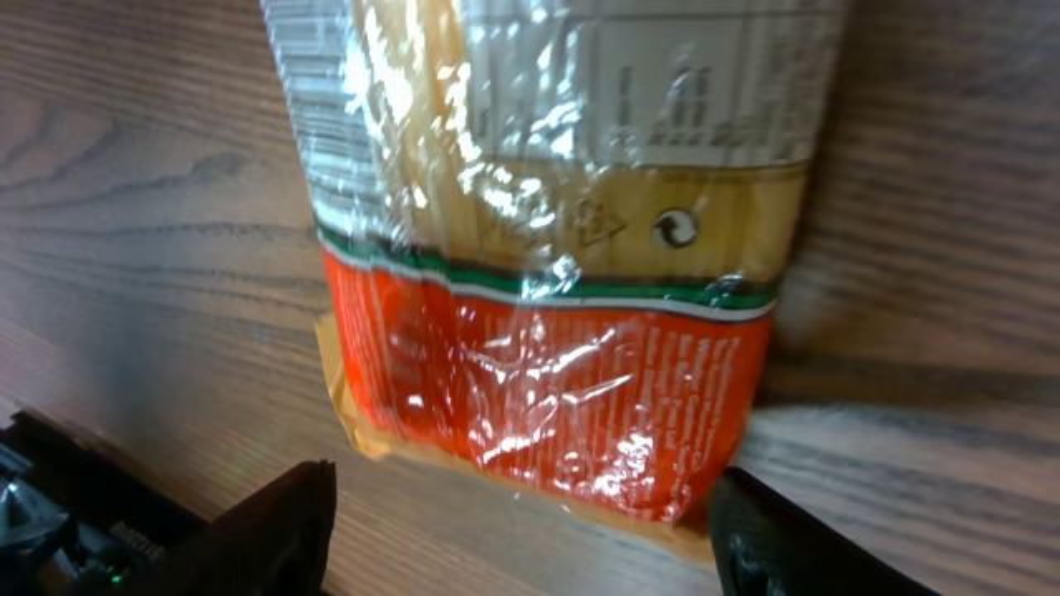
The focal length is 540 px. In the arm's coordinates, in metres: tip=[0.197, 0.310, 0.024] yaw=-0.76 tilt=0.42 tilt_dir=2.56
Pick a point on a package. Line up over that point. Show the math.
Package: pixel (557, 143)
Where the gripper would land: (538, 466)
Gap right in the picture ≈ 0.000 m
Gap up in the picture ≈ 0.058 m
Picture right, in the arm's axes = (cos(yaw), sin(yaw)) = (cos(-0.76), sin(-0.76)) = (0.725, -0.689)
Picture up, in the arm's axes = (-sin(yaw), cos(yaw)) = (0.689, 0.725)
Move = gap right × picture right + gap up × picture up = 0.000 × (0.725, -0.689) + 0.058 × (0.689, 0.725) = (0.040, 0.042) m
Target = tip + move = (0.197, 0.310) + (0.040, 0.042) = (0.237, 0.352) m
Length of the move = √(0.040² + 0.042²) = 0.058 m
Already lined up (within 0.02 m)? 0.058 ≥ 0.02, so no
